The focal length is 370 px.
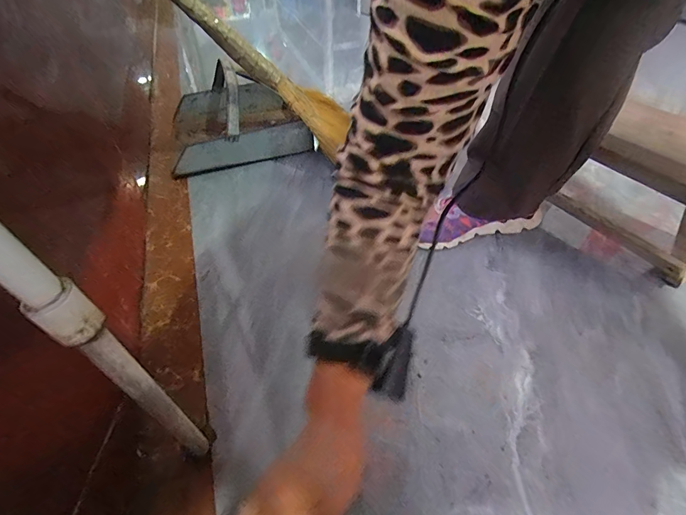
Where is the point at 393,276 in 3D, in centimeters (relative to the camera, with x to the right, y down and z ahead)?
(4.3, 1.6, 31.1)

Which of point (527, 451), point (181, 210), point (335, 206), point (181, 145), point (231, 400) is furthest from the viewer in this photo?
point (181, 145)

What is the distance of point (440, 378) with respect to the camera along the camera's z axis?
46.7 cm

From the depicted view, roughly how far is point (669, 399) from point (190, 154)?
2.862 ft

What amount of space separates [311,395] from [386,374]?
0.230 ft

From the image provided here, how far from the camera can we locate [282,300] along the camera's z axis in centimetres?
56.5

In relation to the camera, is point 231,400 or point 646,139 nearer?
point 231,400

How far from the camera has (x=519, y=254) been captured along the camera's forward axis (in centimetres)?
61.7

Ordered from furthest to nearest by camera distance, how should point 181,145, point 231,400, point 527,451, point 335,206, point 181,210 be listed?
point 181,145
point 181,210
point 231,400
point 527,451
point 335,206

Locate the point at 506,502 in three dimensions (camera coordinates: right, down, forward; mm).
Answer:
(167, 250, 374)

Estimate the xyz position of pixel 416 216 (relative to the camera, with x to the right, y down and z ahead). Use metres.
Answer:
(0.063, -0.034, 0.311)

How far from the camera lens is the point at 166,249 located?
651 mm

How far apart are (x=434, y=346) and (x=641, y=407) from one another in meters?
0.243

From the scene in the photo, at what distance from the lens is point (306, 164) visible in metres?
0.824

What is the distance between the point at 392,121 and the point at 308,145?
650 millimetres

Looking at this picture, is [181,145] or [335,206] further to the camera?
[181,145]

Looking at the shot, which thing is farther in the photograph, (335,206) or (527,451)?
(527,451)

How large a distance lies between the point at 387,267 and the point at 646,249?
53.2cm

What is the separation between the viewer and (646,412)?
0.425m

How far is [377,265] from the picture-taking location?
301 millimetres

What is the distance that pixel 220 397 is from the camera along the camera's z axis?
459 millimetres

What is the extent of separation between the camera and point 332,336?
0.974 feet

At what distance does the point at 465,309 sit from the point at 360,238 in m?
0.310
